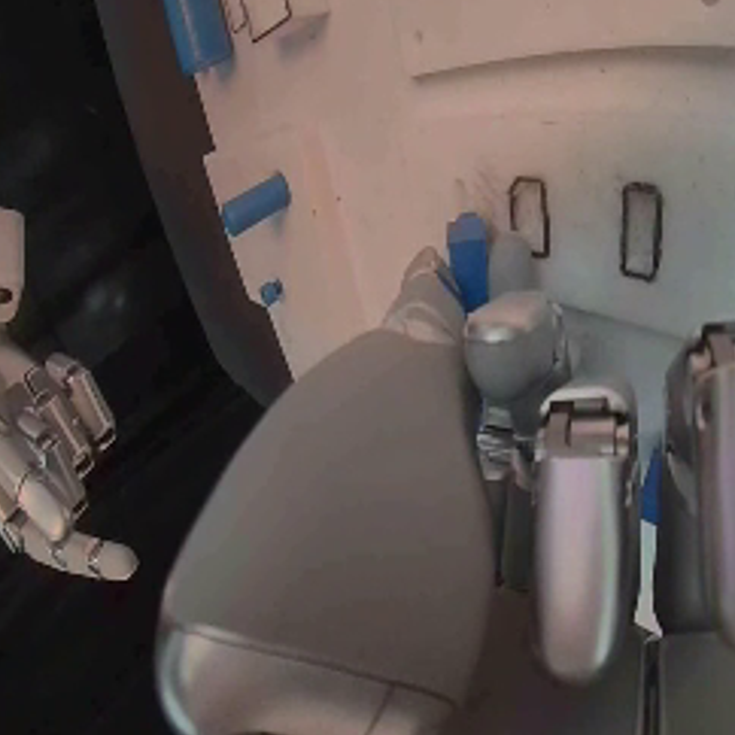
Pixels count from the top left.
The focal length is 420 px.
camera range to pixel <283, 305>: 294 mm
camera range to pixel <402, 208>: 172 mm
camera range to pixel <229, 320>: 468 mm
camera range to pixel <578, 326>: 138 mm
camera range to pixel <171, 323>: 1005 mm
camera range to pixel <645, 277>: 105 mm
